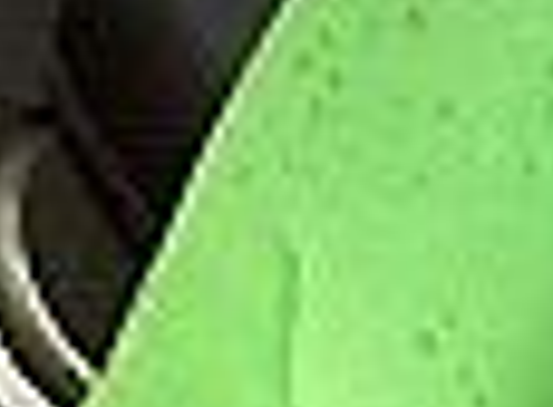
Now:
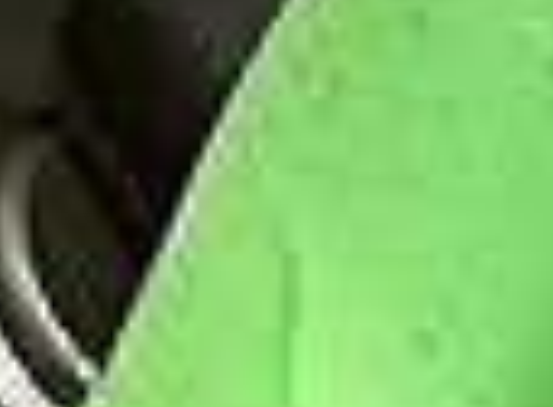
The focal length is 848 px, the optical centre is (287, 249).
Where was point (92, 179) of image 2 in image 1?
[89, 179]
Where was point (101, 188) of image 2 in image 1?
[99, 189]
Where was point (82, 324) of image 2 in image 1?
[80, 325]
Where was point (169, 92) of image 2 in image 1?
[168, 91]
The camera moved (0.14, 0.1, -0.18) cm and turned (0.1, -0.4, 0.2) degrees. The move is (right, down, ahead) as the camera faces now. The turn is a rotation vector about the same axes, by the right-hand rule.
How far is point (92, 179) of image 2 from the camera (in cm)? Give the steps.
Same point in image 1: (89, 179)
Lens distortion: small
Corrected for the turn = (89, 179) rotated by (-0.1, 0.4, -0.2) degrees = (95, 181)
Shift in x = 95 - 92 = 3 px, too small to triangulate
Depth by eye: about 27.6 cm
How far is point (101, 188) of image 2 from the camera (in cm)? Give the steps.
Same point in image 1: (99, 189)
Lens distortion: small
Corrected for the turn = (99, 189) rotated by (-0.1, 0.4, -0.2) degrees = (105, 191)
Shift in x = 105 - 101 = 4 px, too small to triangulate
Depth by eye: about 27.6 cm
